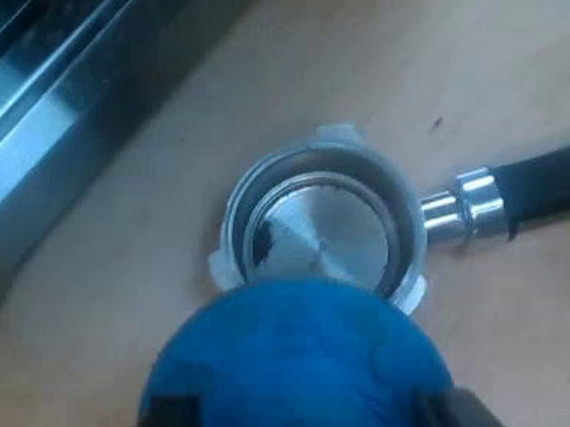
how far away is the metal holder at (297, 161) from the camera in this shot
Measure in metres. Round it. Just the number.
0.28
Looking at this photo, is the blue tamper at (297, 388) or the surface at (394, 269) farther from where the picture was taken?
surface at (394, 269)
How far is the blue tamper at (297, 388) to the metal holder at (297, 161), in metres? Round it. Just the number.
0.17
whats closer to the camera the surface at (429, 65) or the surface at (399, 259)
surface at (399, 259)
What's the camera's distance to the surface at (136, 202), in metres? Round it. Just the number.
0.30
If I'm looking through this camera, how far away is the surface at (463, 29), in metres? Round it. Just the number.
0.33
